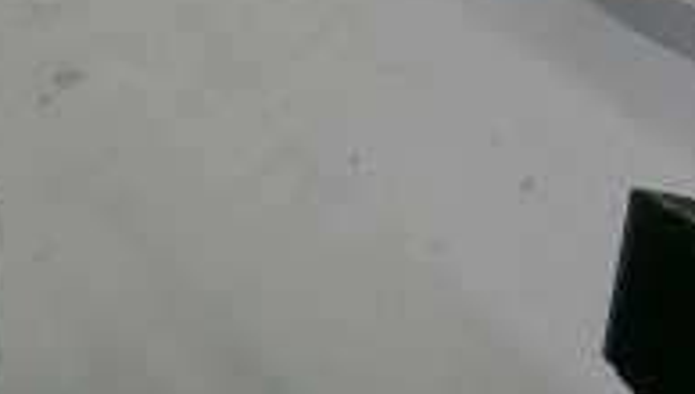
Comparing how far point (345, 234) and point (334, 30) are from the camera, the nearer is point (345, 234).
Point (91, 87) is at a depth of 20.8 cm.
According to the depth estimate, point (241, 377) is 16.4 cm from the camera.
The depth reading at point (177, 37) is 22.4 cm.
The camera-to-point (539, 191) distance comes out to 20.8 cm.
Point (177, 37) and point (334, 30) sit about 4.7 cm from each other.
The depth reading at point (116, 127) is 20.0 cm.
